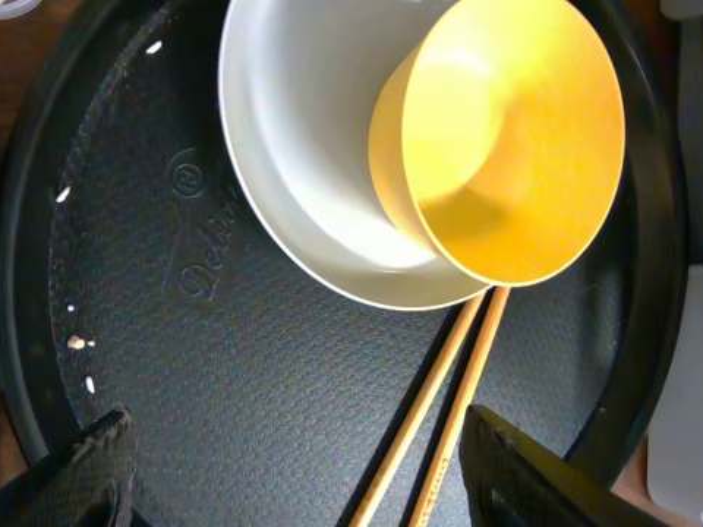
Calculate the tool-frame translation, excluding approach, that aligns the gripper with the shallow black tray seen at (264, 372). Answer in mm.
16 mm to the left and 68 mm down.

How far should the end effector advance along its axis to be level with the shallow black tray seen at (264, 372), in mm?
103 mm.

